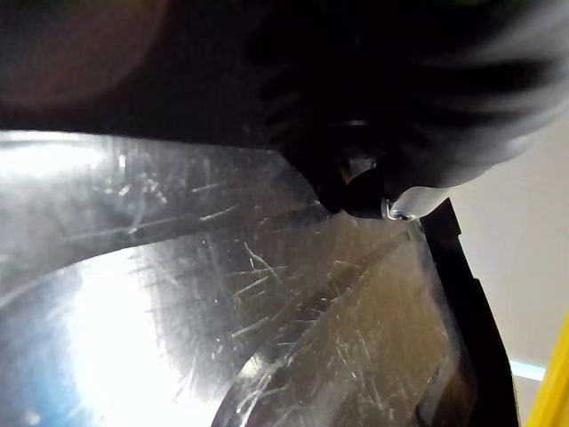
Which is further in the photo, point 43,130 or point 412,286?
point 412,286

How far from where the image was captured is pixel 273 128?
83mm

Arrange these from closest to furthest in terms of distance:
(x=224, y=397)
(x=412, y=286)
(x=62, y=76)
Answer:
(x=62, y=76)
(x=224, y=397)
(x=412, y=286)

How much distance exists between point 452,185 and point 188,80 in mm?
70

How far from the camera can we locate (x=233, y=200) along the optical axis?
0.245ft

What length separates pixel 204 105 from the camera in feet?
0.212

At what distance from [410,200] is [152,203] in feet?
0.229

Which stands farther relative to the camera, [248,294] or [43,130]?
[248,294]

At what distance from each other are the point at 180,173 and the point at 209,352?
0.045 m

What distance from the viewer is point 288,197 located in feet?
0.290

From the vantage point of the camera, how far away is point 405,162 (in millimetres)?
72

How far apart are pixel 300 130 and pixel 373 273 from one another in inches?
2.93

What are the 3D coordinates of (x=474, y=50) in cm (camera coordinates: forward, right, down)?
(4.0, 2.8, -2.6)

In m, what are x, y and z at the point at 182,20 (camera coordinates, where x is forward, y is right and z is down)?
(0.054, -0.021, -0.040)

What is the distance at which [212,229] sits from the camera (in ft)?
0.229

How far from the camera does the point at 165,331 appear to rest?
0.197ft

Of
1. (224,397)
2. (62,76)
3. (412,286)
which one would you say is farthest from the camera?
(412,286)

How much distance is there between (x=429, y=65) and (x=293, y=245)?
0.059 m

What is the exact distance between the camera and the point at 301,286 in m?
0.090

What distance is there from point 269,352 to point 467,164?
7.1 cm

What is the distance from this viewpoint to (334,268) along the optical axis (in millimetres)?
103

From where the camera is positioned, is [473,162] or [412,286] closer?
[473,162]

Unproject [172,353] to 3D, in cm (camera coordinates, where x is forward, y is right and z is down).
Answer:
(6.1, -2.7, 3.0)
